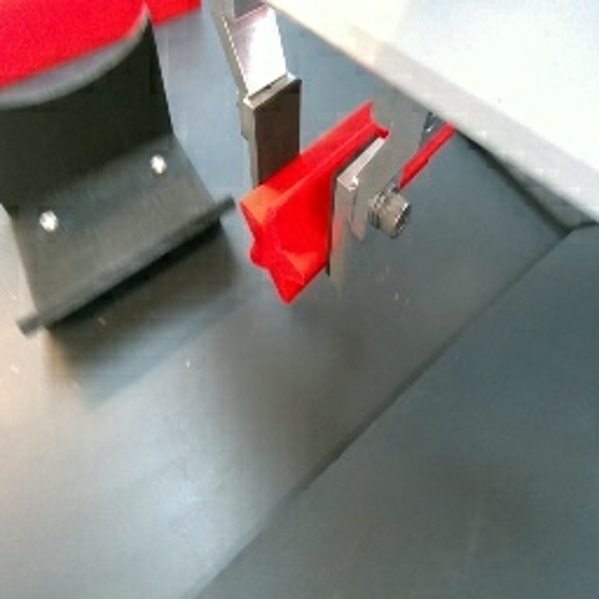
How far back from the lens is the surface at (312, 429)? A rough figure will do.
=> It's 20 cm away.
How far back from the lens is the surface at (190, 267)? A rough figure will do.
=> It's 24 cm away.
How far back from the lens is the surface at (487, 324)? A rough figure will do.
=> It's 21 cm away.
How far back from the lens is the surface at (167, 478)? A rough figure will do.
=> It's 19 cm away.
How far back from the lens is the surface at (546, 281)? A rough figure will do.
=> It's 22 cm away.
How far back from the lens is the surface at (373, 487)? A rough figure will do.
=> It's 16 cm away.
